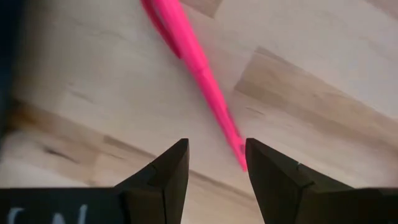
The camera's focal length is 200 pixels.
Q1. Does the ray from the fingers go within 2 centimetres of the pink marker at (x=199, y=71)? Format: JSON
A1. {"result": false}

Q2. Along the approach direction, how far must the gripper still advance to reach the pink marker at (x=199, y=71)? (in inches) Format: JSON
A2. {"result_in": 0.7}

